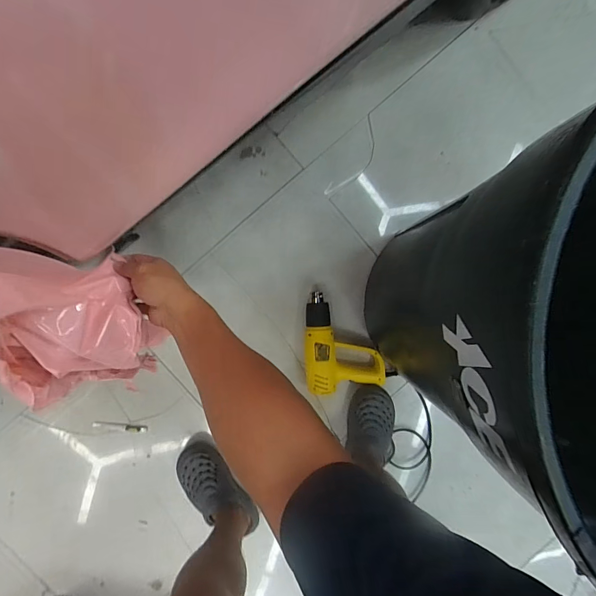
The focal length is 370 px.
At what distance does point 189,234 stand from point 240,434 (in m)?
0.663

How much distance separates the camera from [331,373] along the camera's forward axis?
2.858 ft

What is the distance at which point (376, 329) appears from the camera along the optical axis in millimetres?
859

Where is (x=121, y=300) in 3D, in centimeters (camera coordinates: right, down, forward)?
(-22.1, 0.3, 45.7)

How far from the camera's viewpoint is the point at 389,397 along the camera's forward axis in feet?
2.952

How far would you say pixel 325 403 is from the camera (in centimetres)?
94.0

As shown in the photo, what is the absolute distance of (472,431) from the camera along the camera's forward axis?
1.331 ft

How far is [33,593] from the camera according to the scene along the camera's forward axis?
92.2 cm

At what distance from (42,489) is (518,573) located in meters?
1.064

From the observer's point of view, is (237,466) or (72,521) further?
(72,521)

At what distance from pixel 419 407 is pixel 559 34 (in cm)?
115.5

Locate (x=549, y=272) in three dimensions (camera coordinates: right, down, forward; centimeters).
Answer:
(17.3, -1.8, 25.2)

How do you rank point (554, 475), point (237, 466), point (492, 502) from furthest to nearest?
1. point (492, 502)
2. point (237, 466)
3. point (554, 475)

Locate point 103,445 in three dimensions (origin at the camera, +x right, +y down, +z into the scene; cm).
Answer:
(-48.5, 36.9, 91.1)

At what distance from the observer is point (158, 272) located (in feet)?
1.450

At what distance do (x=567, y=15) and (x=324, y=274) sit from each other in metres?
1.048

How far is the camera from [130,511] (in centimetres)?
92.2

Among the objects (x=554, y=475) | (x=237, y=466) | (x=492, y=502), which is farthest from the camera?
(x=492, y=502)

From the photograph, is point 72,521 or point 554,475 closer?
point 554,475

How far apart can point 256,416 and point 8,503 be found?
975mm

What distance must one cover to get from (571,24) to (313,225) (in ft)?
3.182

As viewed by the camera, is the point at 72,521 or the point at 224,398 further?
the point at 72,521

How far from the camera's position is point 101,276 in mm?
461
